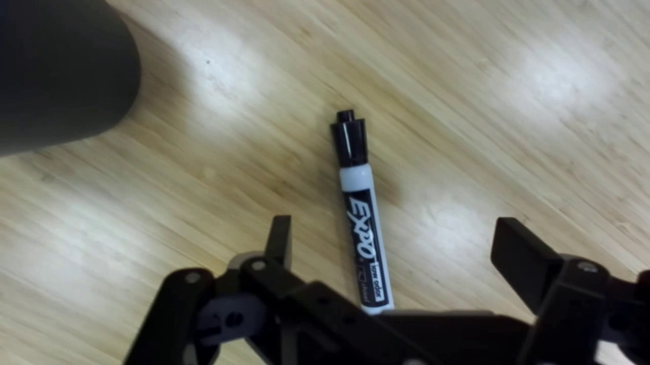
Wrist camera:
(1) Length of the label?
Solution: 0.061 m
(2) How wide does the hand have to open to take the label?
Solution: 0.013 m
